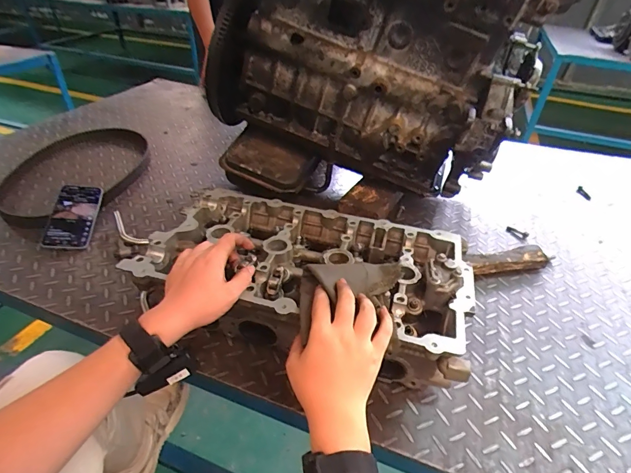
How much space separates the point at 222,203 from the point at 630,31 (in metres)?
2.065

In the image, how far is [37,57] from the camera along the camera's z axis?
3.672 ft

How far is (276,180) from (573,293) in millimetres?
595

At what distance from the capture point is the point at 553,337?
58.2 cm

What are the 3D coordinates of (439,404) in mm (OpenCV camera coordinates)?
(164, 223, 495)

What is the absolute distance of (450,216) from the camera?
0.837 meters

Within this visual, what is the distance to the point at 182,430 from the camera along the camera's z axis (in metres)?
1.020

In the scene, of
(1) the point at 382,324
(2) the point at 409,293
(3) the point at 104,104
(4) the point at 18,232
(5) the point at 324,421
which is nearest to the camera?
(5) the point at 324,421

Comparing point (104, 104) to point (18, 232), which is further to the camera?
point (104, 104)

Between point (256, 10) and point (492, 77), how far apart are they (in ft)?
1.350

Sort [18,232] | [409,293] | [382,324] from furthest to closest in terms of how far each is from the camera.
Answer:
[18,232]
[409,293]
[382,324]

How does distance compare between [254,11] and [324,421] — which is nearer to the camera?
[324,421]

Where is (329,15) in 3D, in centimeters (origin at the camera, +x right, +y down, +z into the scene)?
(2.4, -37.5, 63.4)

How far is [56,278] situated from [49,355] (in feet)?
0.688

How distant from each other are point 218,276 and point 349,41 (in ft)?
1.513

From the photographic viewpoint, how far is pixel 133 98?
3.733 ft

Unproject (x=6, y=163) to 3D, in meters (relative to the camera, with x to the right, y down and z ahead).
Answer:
(-0.679, -0.161, 0.821)

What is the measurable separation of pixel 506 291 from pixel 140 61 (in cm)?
228.3

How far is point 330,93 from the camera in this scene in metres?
0.710

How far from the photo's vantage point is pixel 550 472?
43.2 cm

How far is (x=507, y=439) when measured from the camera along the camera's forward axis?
1.509 ft

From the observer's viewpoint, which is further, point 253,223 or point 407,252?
point 253,223

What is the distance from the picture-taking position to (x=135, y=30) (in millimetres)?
2367
